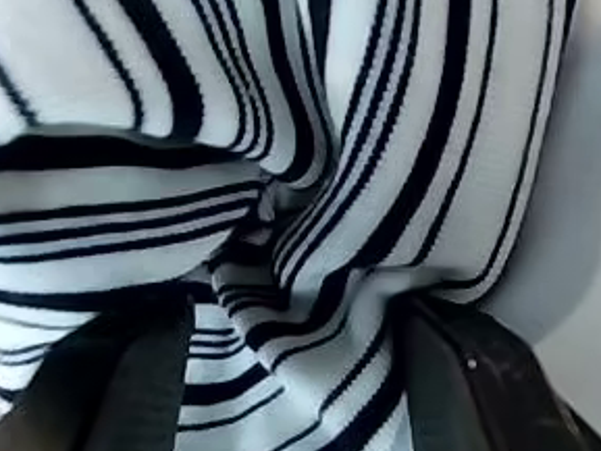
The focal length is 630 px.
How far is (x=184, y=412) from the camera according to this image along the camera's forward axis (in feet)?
0.340

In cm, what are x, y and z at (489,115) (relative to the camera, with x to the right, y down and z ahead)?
(2.5, -1.4, 8.3)

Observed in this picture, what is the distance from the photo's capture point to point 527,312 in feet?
0.307

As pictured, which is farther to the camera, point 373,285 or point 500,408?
point 373,285

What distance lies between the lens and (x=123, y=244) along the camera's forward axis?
0.085m

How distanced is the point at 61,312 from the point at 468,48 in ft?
0.209

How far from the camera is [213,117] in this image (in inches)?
3.01

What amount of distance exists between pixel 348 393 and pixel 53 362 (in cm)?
4.4

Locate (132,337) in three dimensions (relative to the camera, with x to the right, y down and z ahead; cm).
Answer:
(-2.1, 1.4, 7.8)

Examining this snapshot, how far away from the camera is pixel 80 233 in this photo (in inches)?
3.25

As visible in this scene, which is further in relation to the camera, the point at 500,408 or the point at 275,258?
the point at 275,258

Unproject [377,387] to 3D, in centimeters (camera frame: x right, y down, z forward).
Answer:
(1.2, 2.5, 9.5)

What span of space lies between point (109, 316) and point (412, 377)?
4.3 cm

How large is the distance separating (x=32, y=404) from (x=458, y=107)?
62 mm

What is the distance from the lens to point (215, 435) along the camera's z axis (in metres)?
0.103

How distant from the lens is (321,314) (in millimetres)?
93

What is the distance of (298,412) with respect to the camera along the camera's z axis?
9.9 cm

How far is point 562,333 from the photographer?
0.089 m
